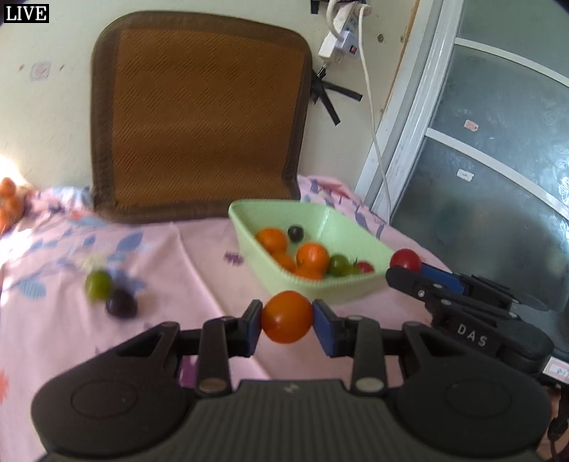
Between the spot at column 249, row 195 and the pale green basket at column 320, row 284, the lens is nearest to the pale green basket at column 320, row 284.
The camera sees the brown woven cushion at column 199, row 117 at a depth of thirty-seven centimetres.
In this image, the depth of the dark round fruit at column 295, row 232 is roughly thirty-seven centimetres.
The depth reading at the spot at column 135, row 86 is twenty-nine centimetres.
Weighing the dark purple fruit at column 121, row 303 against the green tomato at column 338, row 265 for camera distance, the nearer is the dark purple fruit.
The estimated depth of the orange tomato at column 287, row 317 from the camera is fourteen centimetres.
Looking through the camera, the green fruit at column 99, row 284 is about eighteen centimetres away.
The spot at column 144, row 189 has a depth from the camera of thirty-seven centimetres.
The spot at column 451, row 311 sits fourteen centimetres from the camera.
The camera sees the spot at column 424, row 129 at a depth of fifty-five centimetres.
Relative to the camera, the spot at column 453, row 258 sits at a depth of fifty-six centimetres.
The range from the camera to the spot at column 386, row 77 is fifty-five centimetres.
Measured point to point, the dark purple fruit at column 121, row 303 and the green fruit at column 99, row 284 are three centimetres apart.
